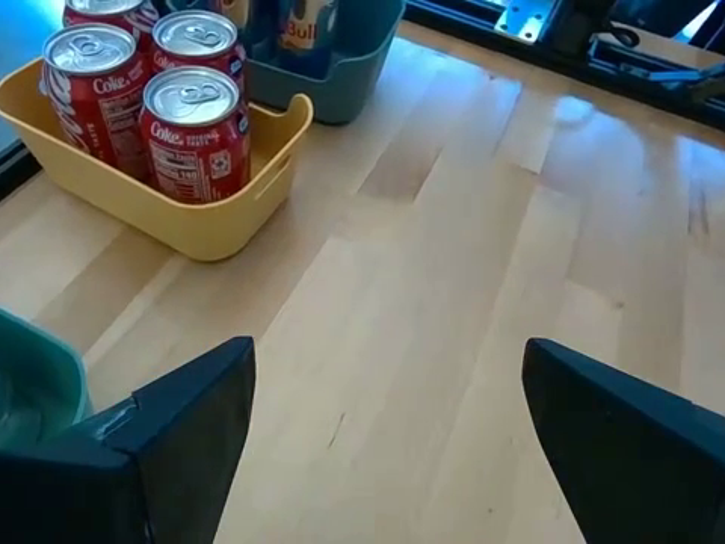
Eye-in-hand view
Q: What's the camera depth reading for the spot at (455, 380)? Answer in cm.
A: 34.1 cm.
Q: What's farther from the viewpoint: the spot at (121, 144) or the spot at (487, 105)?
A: The spot at (487, 105).
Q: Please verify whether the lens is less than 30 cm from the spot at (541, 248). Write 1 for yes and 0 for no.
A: 0
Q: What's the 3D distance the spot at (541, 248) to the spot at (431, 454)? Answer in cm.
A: 21.0 cm.
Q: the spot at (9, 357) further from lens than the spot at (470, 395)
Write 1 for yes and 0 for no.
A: 0
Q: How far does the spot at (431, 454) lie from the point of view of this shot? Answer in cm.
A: 30.8 cm.
